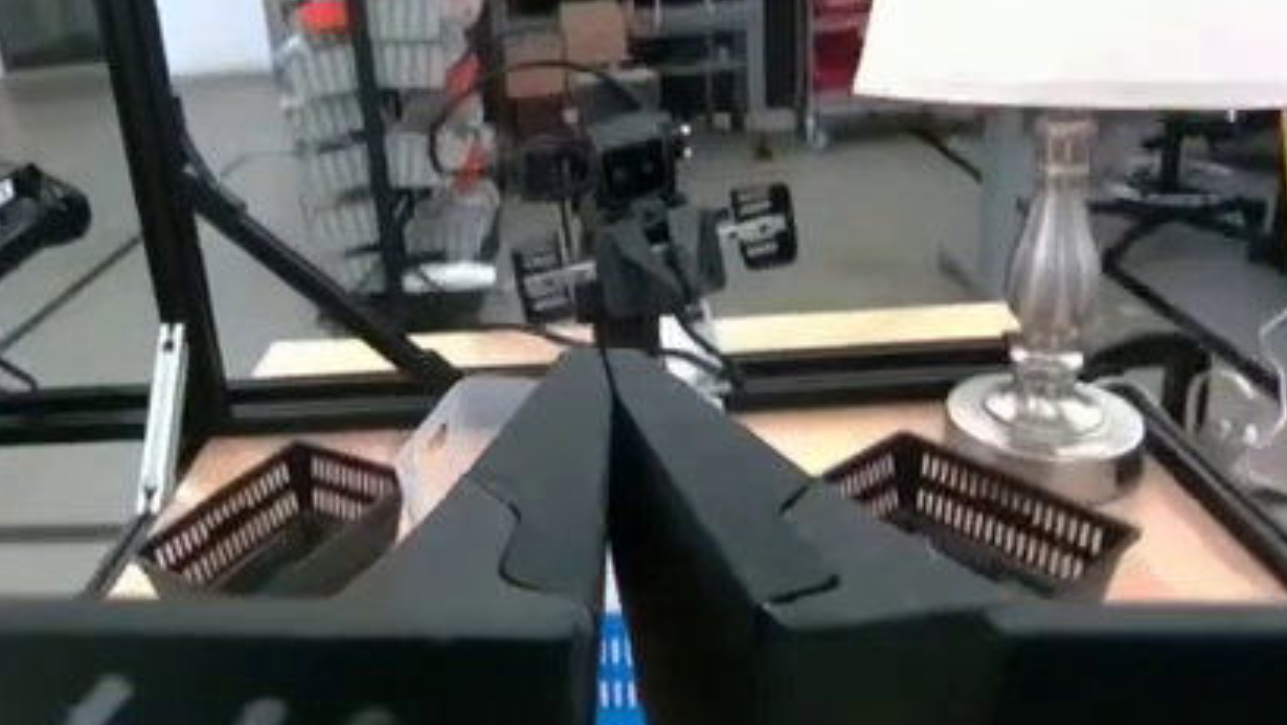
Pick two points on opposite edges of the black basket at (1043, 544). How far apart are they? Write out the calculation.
True size ~ 15.5 cm
Opposite edges: (844, 462), (1111, 573)
Size in the image = sqrt((1111 - 844)**2 + (573 - 462)**2) = 289 px
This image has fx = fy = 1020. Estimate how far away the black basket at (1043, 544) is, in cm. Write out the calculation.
Depth = focal length * true size / size in the image = 1020 * 15.5 / 289 = 54.7 cm
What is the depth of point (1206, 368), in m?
0.746
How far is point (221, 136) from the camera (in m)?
4.900
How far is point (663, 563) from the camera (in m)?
0.079
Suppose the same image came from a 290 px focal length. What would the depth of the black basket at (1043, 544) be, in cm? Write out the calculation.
Depth = focal length * true size / size in the image = 290 * 15.5 / 289 = 15.6 cm
